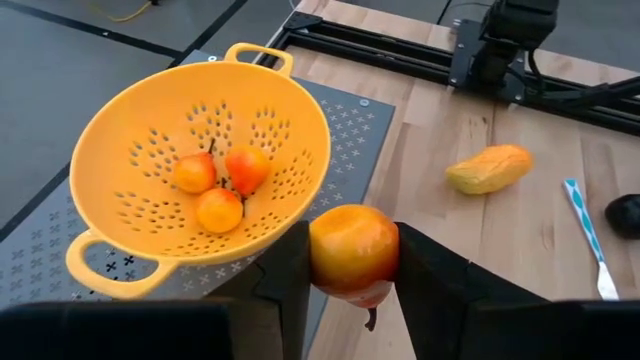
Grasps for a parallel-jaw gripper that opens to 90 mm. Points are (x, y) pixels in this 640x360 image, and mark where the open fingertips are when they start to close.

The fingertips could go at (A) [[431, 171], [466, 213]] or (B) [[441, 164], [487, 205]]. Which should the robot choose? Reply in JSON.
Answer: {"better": "B", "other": "slips"}

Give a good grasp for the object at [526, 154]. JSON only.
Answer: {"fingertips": [[471, 153], [505, 194]]}

